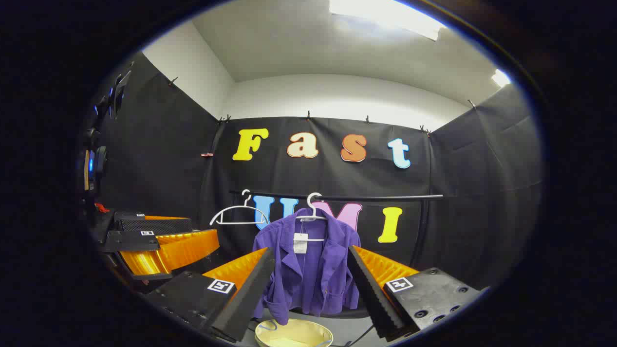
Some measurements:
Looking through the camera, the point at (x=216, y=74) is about 1.468 metres away.
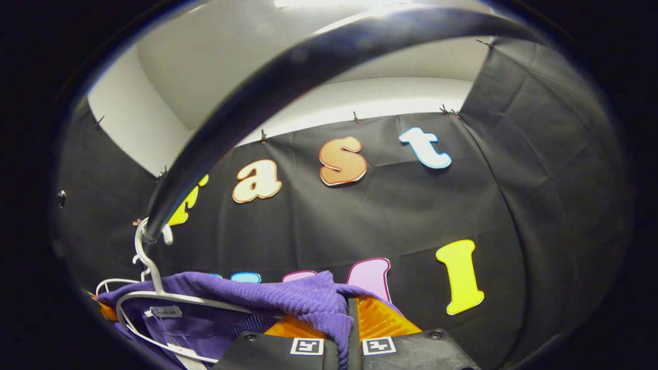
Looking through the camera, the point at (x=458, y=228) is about 0.527 metres away.
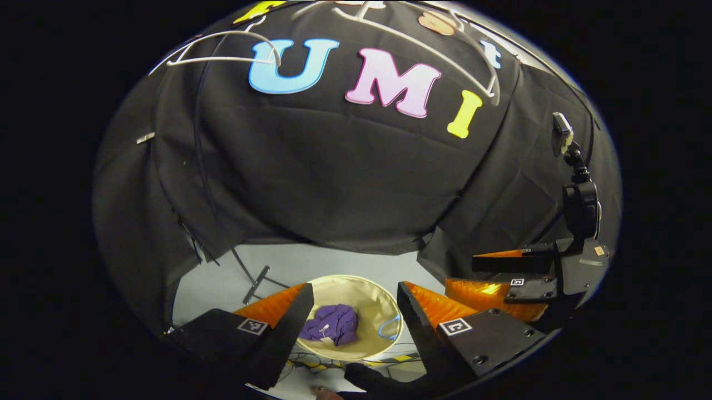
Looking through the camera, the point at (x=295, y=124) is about 0.557 metres away.
